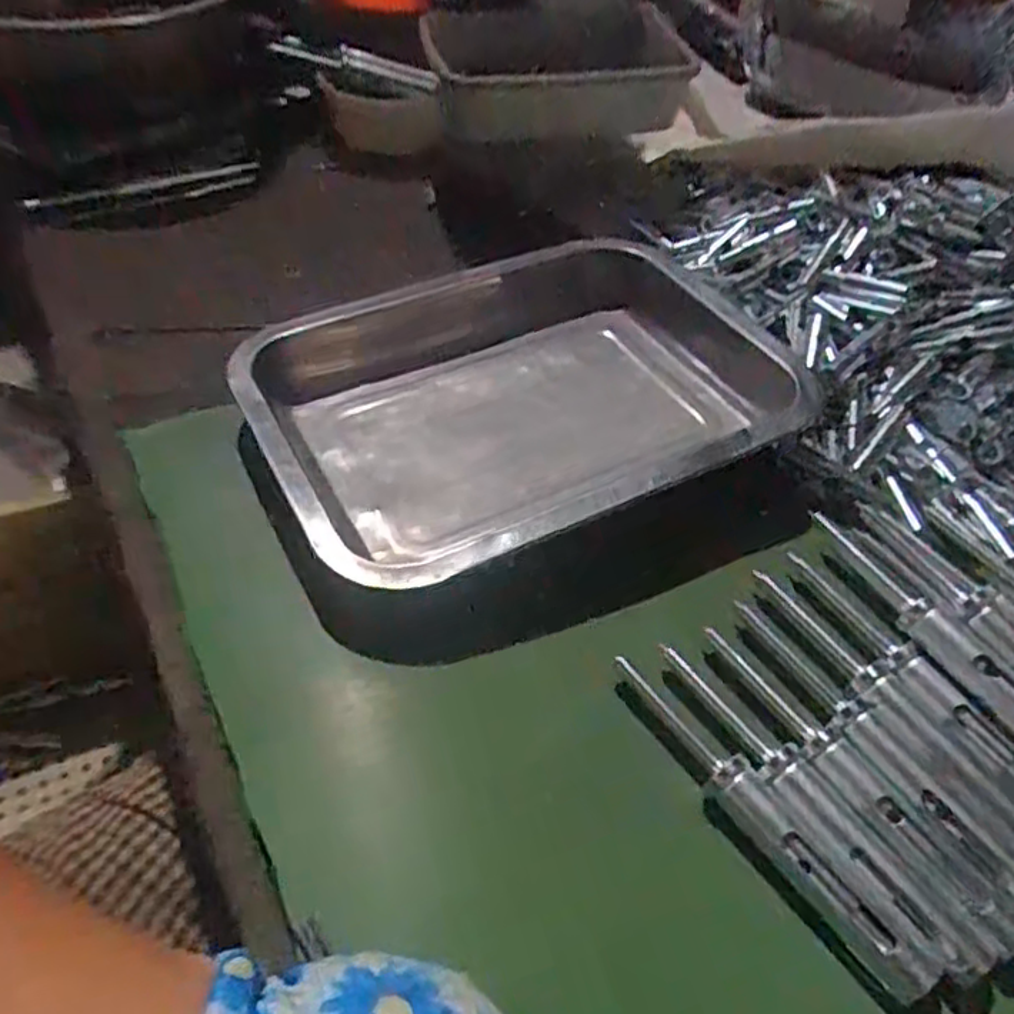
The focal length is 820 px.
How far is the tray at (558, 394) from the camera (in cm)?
41.5
